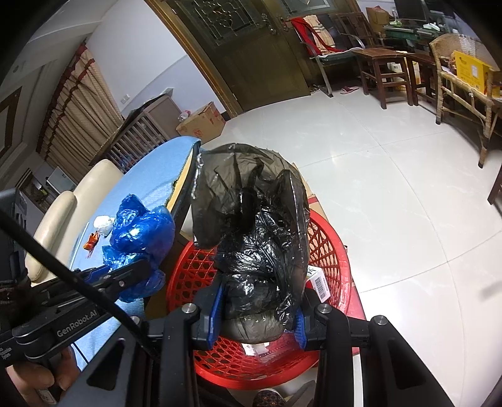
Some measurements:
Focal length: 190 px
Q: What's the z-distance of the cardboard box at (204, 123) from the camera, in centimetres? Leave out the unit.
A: 203.2
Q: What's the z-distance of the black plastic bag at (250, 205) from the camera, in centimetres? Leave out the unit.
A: 9.7
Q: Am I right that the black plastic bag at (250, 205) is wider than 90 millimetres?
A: no
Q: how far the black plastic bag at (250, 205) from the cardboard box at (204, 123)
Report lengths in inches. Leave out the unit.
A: 91.7
